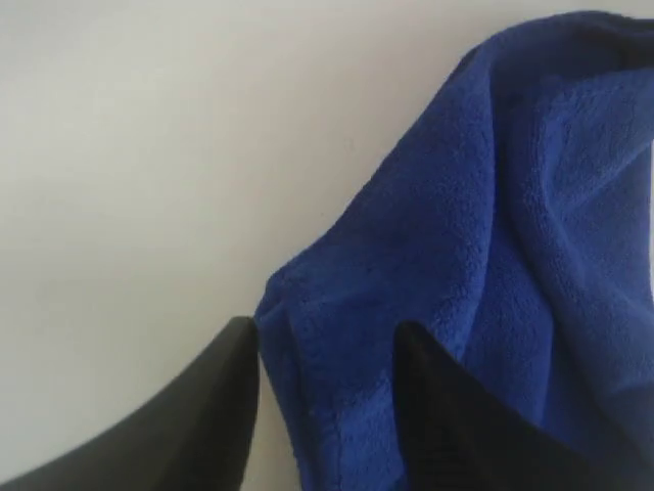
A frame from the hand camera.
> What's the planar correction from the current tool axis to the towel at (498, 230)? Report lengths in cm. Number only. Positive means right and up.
+5.9, +1.1
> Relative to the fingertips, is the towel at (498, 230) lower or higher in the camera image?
higher
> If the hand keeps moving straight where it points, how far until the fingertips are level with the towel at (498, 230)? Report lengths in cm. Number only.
5.7
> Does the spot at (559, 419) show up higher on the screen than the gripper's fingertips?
no
